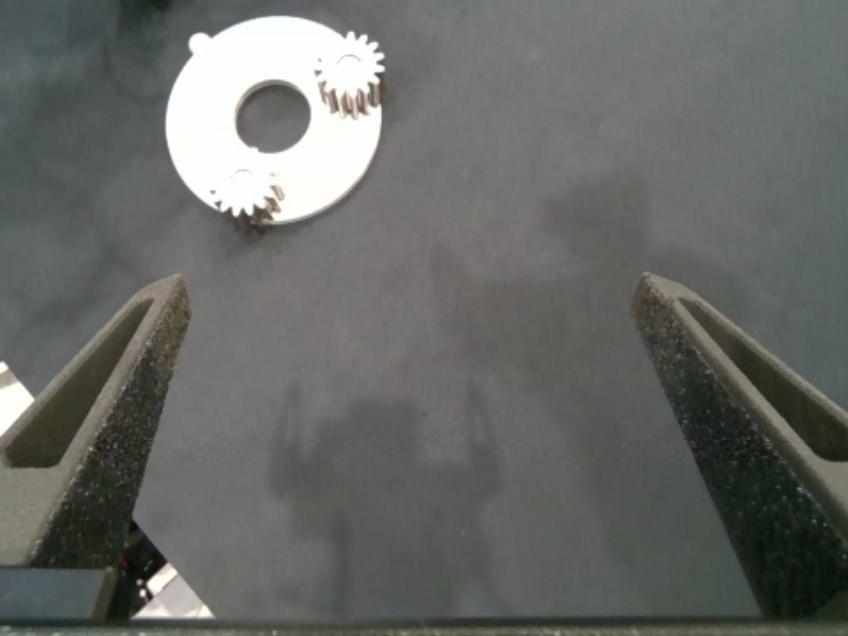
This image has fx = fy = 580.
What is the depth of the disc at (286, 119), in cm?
37.6
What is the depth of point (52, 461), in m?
0.085
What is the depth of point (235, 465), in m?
0.342
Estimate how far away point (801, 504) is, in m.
0.076
